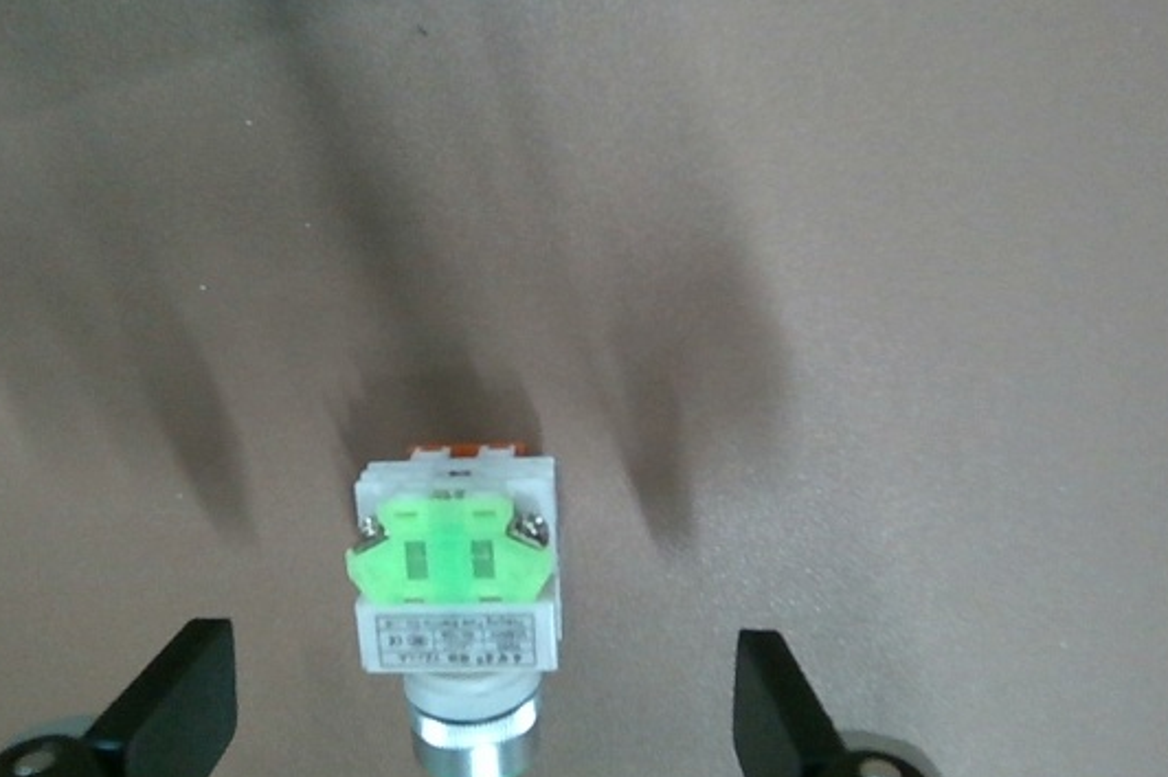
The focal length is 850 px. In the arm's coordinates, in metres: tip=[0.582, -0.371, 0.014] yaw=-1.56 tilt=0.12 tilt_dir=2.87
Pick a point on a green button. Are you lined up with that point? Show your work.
Green button: pixel (453, 591)
Where the gripper would land: (487, 677)
Offset right in the image ≈ -0.005 m
Offset up in the image ≈ 0.022 m
Image right, in the arm's axes = (cos(yaw), sin(yaw)) = (cos(-1.56), sin(-1.56)) = (0.011, -1.000)
Image up, in the arm's axes = (-sin(yaw), cos(yaw)) = (1.000, 0.011)
Move = offset right * image right + offset up * image up = -0.005 * (0.011, -1.000) + 0.022 * (1.000, 0.011) = (0.022, 0.005) m
New position = tip + move = (0.582, -0.371) + (0.022, 0.005) = (0.604, -0.366) m
Distance to move = sqrt(0.022^2 + 0.005^2) = 0.023 m
Lined up (within 0.02 m)? 0.023 >= 0.02, so no
